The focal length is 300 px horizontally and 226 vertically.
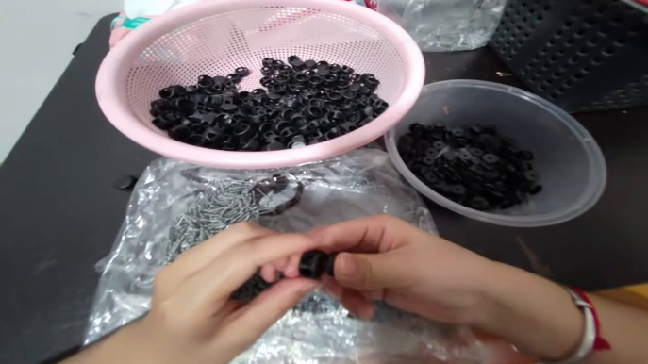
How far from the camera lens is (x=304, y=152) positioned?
211mm

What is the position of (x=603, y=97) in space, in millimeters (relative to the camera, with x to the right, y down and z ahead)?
(304, -118, 291)

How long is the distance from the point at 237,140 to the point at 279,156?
0.07 meters

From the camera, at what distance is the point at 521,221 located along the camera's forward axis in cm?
21.4

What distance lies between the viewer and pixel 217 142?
0.25m

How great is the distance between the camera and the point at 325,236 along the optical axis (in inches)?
7.73

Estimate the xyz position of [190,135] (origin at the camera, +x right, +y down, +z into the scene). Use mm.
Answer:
(-117, -55, 259)

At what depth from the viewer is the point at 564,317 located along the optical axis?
203 mm

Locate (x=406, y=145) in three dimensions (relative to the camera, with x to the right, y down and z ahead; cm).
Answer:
(8.3, -4.9, 29.3)

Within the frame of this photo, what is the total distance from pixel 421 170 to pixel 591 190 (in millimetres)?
124

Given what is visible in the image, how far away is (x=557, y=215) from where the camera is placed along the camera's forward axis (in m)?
0.21

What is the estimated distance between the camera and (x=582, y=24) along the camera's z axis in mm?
235

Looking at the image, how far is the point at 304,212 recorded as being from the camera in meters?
0.29

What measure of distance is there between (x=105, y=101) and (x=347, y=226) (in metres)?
0.22

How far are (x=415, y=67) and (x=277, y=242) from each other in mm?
215

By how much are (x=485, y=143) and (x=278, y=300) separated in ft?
0.85

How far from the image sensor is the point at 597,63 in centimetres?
24.9
